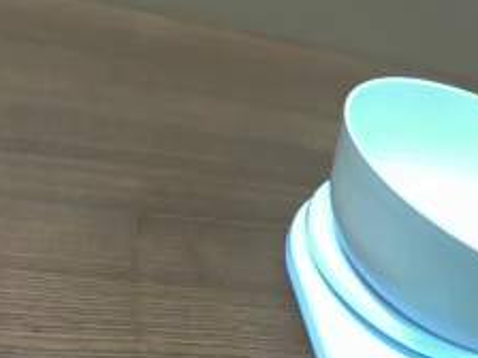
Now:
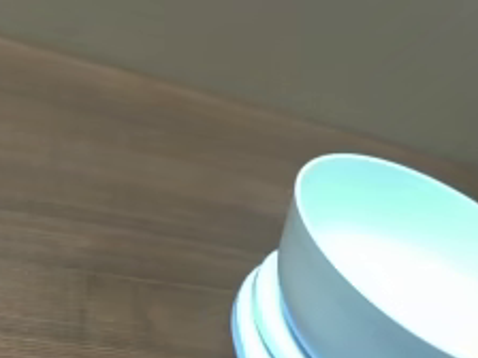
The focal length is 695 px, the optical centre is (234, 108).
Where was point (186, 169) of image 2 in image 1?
[230, 108]
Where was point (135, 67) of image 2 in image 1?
[171, 10]
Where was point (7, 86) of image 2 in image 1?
[44, 35]
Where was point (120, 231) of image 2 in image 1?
[167, 171]
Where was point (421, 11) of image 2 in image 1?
out of view
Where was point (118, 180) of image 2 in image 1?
[161, 121]
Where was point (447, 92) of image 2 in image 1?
out of view
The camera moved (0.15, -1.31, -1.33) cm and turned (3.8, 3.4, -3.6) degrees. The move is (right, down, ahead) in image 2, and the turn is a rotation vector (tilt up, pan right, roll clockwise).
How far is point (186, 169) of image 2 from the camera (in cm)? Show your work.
Match in image 1: (230, 108)
Lens distortion: small
Without the rotation = (230, 108) rotated by (-3.8, -3.4, 3.6) degrees = (187, 153)
Disparity in y = 153 - 169 = -16 px
Pixels from centre = 153 - 108 = 45 px
Depth = (focal length * move down - pixels from centre * move ahead) / disparity = (695 * (-1.31) - 45 * (-1.33)) / (-16) = (-910.45 - (-59.85)) / (-16) = -850.6 / (-16) = 53.2 cm
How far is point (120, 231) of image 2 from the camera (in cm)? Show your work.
Match in image 1: (167, 171)
Lens distortion: small
Without the rotation = (167, 171) rotated by (-3.8, -3.4, 3.6) degrees = (119, 213)
Disparity in y = 213 - 231 = -18 px
Pixels from centre = 213 - 108 = 105 px
Depth = (focal length * move down - pixels from centre * move ahead) / disparity = (695 * (-1.31) - 105 * (-1.33)) / (-18) = (-910.45 - (-139.65)) / (-18) = -770.8 / (-18) = 42.8 cm
